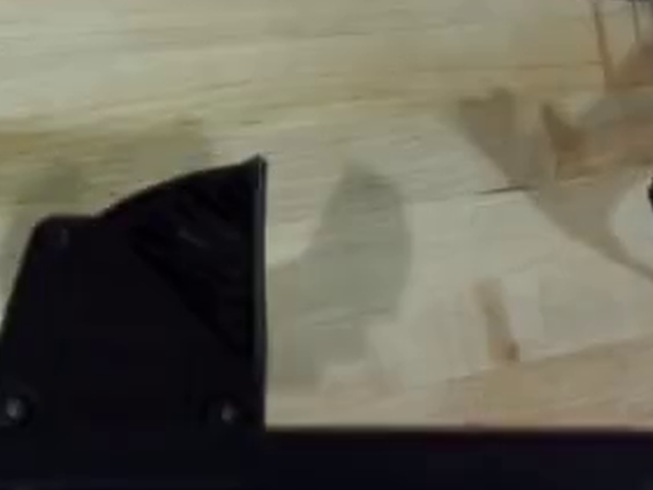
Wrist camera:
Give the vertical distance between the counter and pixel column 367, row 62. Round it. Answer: 0 cm
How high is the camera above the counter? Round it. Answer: 40 cm
